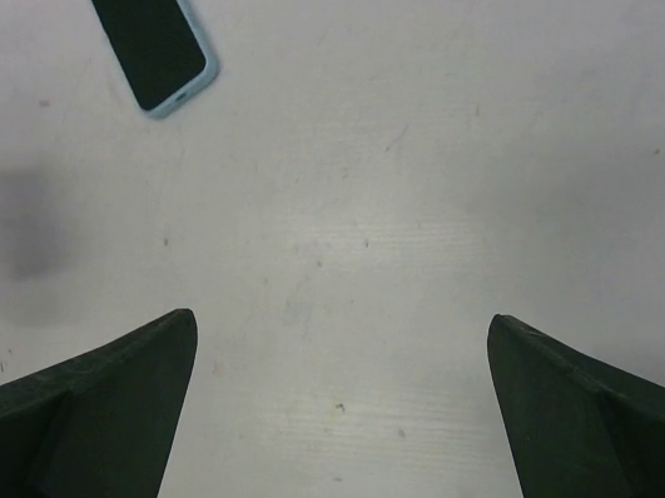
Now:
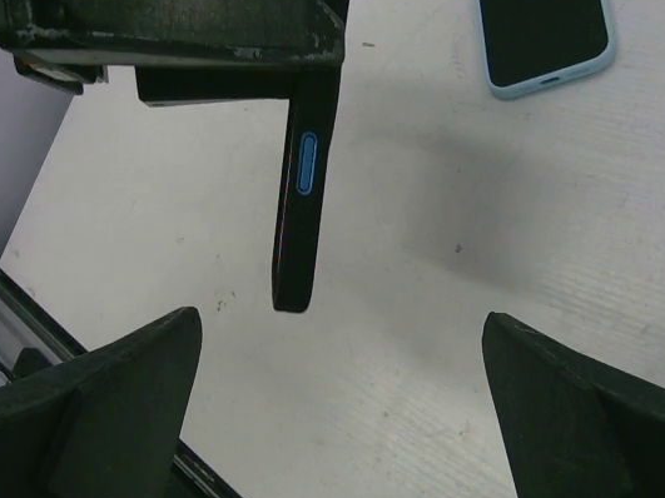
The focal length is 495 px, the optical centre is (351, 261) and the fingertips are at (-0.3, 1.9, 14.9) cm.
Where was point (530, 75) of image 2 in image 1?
[165, 96]
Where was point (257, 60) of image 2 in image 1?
out of view
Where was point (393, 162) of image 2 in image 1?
[98, 192]
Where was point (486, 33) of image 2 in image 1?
[125, 70]
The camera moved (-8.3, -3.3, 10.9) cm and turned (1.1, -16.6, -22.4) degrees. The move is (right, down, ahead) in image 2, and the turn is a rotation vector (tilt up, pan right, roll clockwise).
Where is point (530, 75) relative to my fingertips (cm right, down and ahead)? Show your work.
In image 1: (165, 96)
Lens distortion: small
With the camera's turn undone = (165, 96) rotated by (-1.1, 16.6, 22.4) degrees = (383, 85)
Shift in x = 383 - 530 = -147 px
Pixels from centre = 383 - 351 = 32 px
Depth = (focal length × move right - pixels from centre × move ahead) / shift = (495 × (-8.3) - 32 × 10.9) / (-147) = (-4108.5 - 348.8) / (-147) = -4457.3 / (-147) = 30.3 cm
Right of the camera = (x - centre x) × depth / focal length = (530 - 351) × 30.3 / 495 = 11.0 cm
Down from the camera = (y - centre y) × depth / focal length = (75 - 261) × 30.3 / 495 = -11.4 cm
Offset = (right, down, depth) - fingertips = (11.0, -11.4, 30.3) - (-0.3, 1.9, 14.9) = (11.3, -13.3, 15.4) cm
If I closed now, would that point be between the fingertips? no
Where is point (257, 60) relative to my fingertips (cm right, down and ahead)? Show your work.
In image 1: out of view, so can't triangulate
Estimated depth ≈ 13.4 cm
Right of the camera = (x - centre x) × depth / focal length = (257 - 351) × 13.4 / 495 = -2.5 cm
Down from the camera = (y - centre y) × depth / focal length = (60 - 261) × 13.4 / 495 = -5.4 cm
Offset = (right, down, depth) - fingertips = (-2.5, -5.4, 13.4) - (-0.3, 1.9, 14.9) = (-2.2, -7.3, -1.5) cm
If I closed now, would that point be between the fingertips? no
